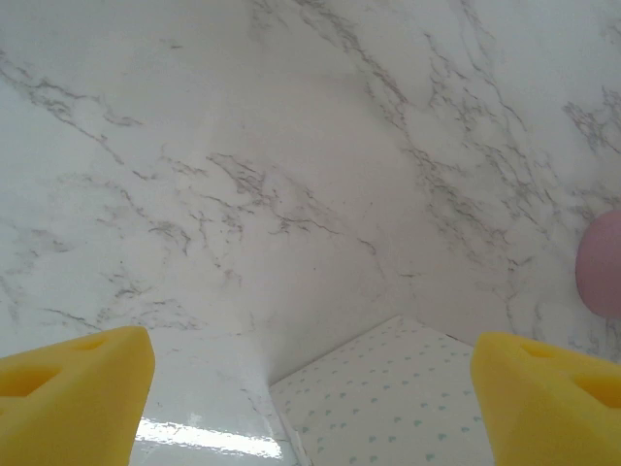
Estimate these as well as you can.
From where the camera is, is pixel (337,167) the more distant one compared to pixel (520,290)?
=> no
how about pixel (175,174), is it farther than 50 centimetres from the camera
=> no
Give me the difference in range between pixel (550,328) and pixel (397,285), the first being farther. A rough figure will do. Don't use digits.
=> six centimetres
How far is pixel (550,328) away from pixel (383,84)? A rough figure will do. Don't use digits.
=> twenty-seven centimetres
